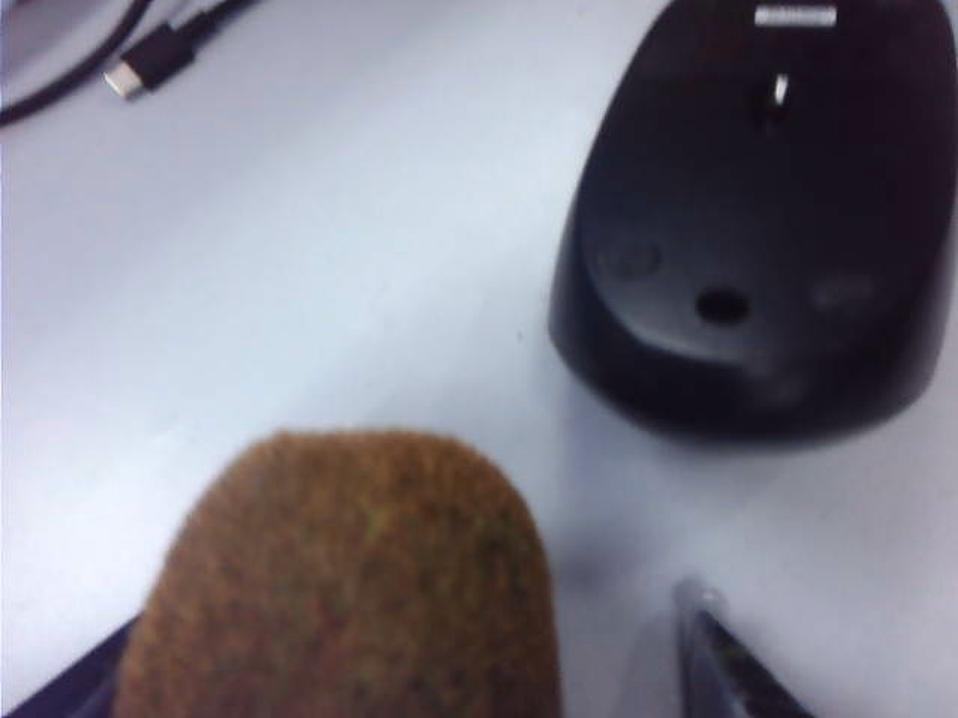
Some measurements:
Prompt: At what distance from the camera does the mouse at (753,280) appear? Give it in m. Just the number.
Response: 0.087

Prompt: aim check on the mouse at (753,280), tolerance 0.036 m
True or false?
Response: false

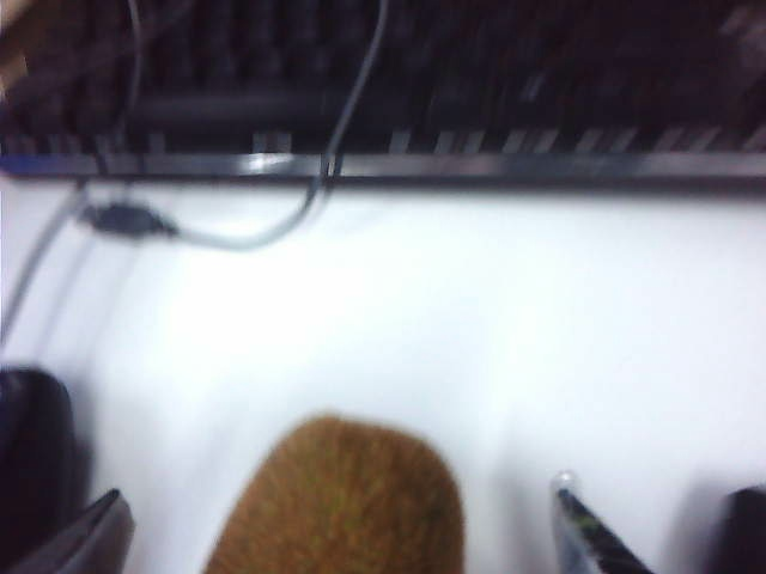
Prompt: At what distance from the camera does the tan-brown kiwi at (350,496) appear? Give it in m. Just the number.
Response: 0.100

